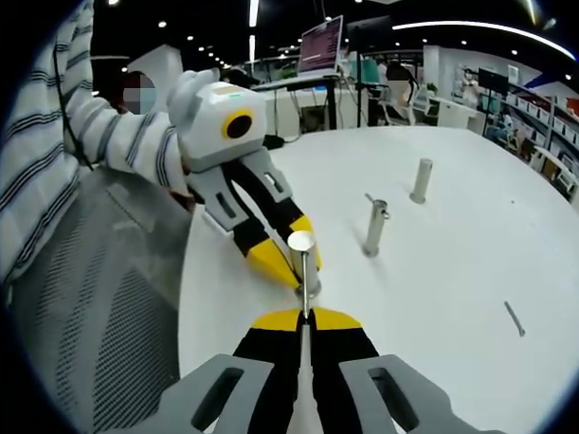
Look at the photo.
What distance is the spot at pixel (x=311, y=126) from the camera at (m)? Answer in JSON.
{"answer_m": 2.010}

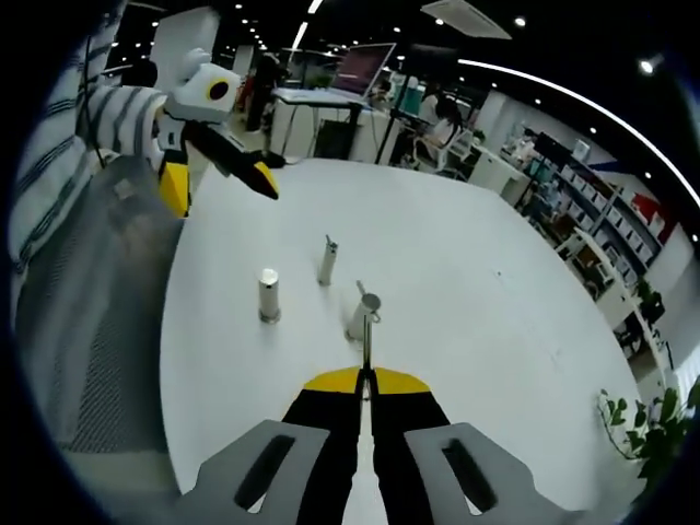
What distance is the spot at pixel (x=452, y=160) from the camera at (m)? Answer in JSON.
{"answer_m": 3.272}

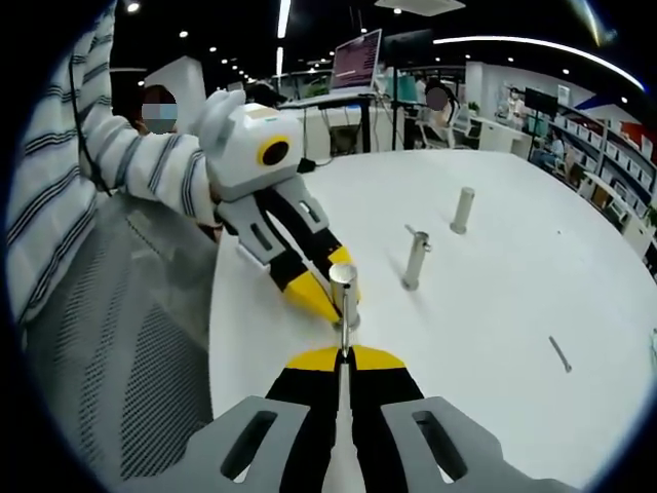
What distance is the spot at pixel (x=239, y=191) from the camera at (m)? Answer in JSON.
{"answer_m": 0.146}

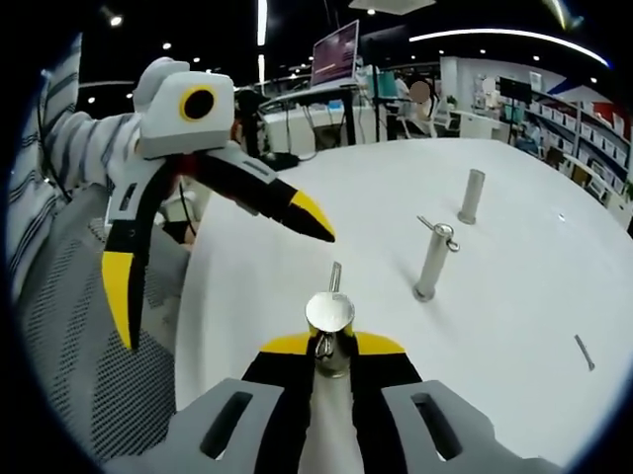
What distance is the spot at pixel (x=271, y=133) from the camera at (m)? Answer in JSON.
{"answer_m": 1.721}

